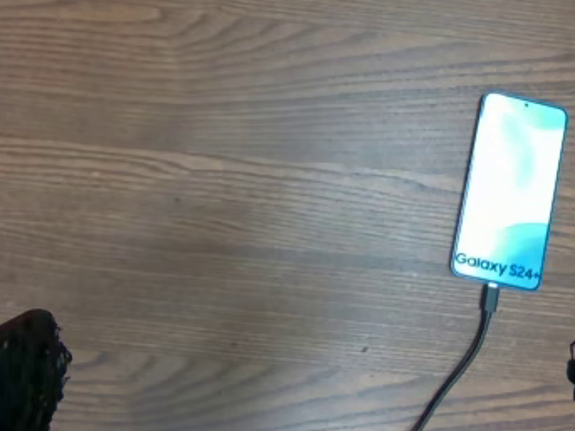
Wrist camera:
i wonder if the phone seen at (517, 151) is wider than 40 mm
Yep
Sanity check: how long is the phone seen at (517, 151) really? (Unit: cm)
15.6 cm
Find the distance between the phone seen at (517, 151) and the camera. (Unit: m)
0.458 m
